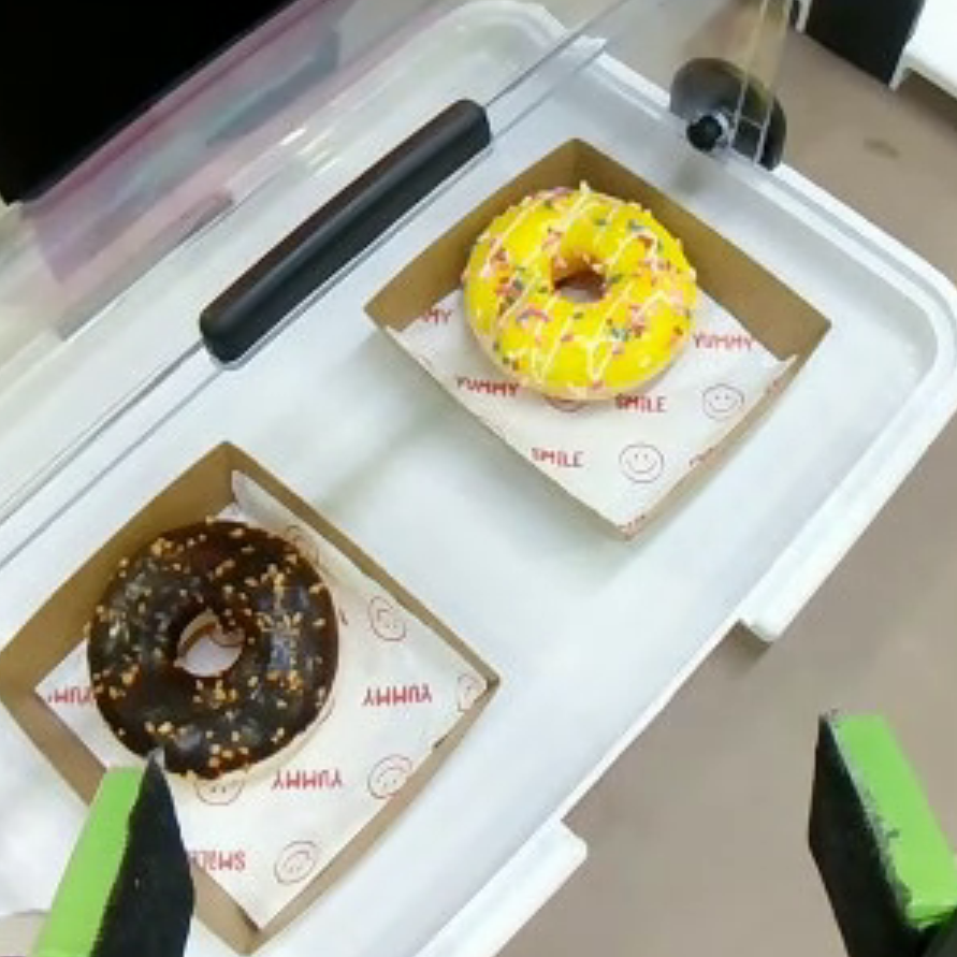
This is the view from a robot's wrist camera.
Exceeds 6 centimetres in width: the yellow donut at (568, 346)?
yes
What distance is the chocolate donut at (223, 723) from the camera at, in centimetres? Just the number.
38.3
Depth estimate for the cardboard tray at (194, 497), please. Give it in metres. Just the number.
0.434
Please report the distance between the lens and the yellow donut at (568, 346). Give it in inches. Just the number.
17.7
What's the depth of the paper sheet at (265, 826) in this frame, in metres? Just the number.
0.396
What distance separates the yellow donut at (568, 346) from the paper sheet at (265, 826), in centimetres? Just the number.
21.4
